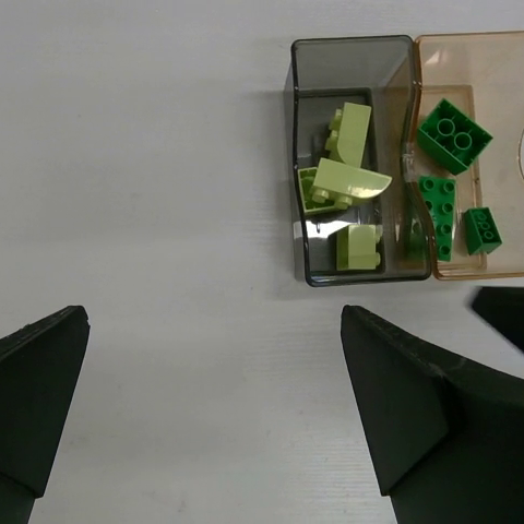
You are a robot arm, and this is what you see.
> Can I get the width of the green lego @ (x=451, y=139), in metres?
Approx. 0.046 metres.
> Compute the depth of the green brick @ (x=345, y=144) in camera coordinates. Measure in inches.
Approx. 11.8 inches.
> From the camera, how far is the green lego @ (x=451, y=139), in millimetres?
Approx. 315 millimetres.
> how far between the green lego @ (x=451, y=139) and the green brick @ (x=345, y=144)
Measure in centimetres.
Approx. 8.5 centimetres.
